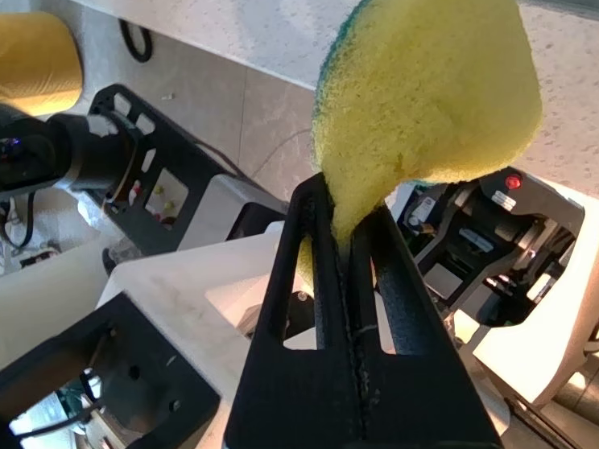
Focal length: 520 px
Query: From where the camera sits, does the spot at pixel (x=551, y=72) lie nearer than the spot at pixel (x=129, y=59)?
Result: yes
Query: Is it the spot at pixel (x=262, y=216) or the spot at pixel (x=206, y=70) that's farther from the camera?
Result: the spot at pixel (x=206, y=70)
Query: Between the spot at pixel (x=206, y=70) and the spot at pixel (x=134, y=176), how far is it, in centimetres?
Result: ~123.1 cm
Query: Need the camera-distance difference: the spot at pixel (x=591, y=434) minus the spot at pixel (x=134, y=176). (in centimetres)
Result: ~58.9 cm
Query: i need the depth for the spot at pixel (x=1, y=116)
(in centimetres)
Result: ~49.7 cm
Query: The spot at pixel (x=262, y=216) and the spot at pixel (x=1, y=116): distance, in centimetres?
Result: ~27.5 cm
